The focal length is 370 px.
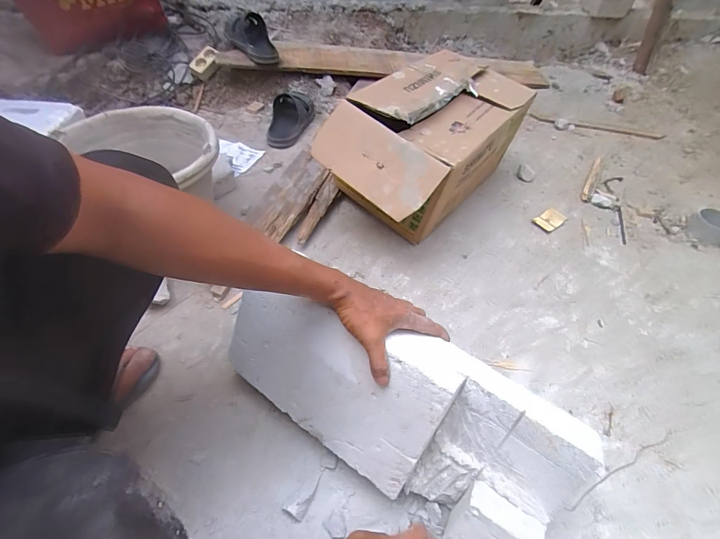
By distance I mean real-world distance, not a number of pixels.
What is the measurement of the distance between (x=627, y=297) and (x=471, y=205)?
1.330 ft

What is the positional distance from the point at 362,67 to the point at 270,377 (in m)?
1.118

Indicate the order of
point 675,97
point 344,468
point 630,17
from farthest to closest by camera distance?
point 630,17 > point 675,97 > point 344,468

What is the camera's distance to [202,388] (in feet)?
2.000

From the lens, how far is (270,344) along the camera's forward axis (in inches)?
21.37

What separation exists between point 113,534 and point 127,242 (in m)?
0.209

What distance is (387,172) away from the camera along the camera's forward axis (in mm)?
709

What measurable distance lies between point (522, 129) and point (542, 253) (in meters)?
0.563

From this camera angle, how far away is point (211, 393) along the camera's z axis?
1.986ft

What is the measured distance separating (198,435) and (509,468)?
0.454 metres

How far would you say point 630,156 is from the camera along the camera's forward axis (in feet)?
3.812

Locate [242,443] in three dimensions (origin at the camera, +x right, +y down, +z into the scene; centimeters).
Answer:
(-18.4, 27.1, 57.1)

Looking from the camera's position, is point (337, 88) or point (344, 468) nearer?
point (344, 468)

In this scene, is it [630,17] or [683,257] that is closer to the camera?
[683,257]

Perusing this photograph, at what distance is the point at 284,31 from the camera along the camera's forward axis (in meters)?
1.407

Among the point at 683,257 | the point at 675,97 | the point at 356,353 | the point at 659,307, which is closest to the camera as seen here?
the point at 356,353

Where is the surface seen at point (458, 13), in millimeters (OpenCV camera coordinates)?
(429, -1122, 1606)

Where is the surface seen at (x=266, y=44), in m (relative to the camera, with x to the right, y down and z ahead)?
(-0.298, -0.720, 1.171)

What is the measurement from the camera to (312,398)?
0.520m

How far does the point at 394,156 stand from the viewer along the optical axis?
714 mm

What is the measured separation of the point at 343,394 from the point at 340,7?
5.109 ft

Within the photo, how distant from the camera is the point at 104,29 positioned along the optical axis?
1.188 meters

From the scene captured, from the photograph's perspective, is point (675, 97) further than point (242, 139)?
Yes
